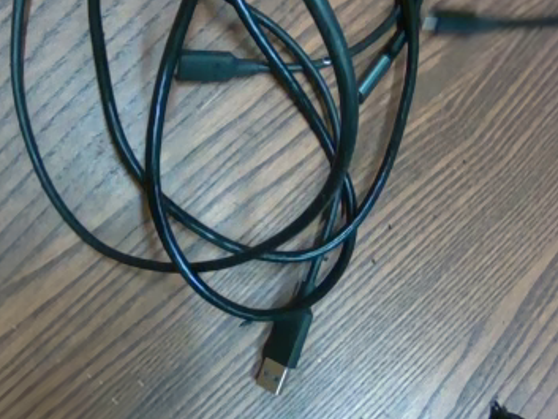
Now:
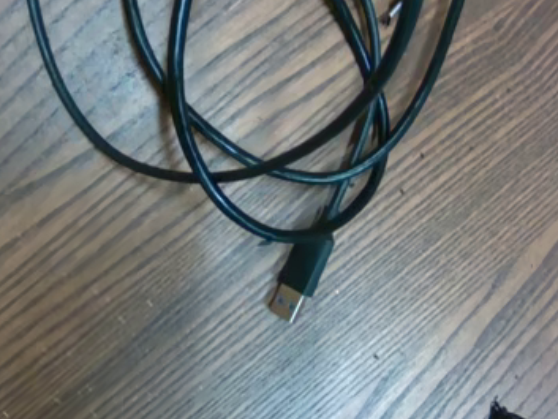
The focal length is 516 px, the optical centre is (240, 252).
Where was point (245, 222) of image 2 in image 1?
[225, 305]
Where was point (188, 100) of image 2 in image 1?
[167, 193]
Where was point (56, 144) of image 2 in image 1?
[46, 240]
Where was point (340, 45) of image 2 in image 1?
[305, 132]
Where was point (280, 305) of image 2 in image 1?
[266, 378]
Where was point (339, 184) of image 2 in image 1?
[313, 259]
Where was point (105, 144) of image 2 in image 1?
[91, 238]
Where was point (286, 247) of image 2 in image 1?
[267, 323]
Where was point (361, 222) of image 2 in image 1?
[337, 292]
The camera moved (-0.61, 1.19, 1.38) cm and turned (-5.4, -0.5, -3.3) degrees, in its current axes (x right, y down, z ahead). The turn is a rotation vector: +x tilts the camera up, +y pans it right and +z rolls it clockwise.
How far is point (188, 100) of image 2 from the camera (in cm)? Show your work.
Match in image 1: (167, 193)
Lens distortion: small
Corrected for the turn = (167, 193) rotated by (5.4, 0.5, 3.3) degrees = (175, 139)
Shift in y = 139 - 100 = 39 px
Pixels from centre = 139 - 252 = -113 px
Depth = (focal length × move down - pixels from centre × move ahead) / shift = (516 × 1.19 - (-113) × 1.38) / 39 = (614.04 - (-155.94)) / 39 = 769.98 / 39 = 19.7 cm
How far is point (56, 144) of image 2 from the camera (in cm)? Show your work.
Match in image 1: (46, 240)
Lens distortion: small
Corrected for the turn = (46, 240) rotated by (5.4, 0.5, 3.3) degrees = (52, 180)
Shift in y = 180 - 144 = 36 px
Pixels from centre = 180 - 252 = -72 px
Depth = (focal length × move down - pixels from centre × move ahead) / shift = (516 × 1.19 - (-72) × 1.38) / 36 = (614.04 - (-99.36)) / 36 = 713.4 / 36 = 19.8 cm
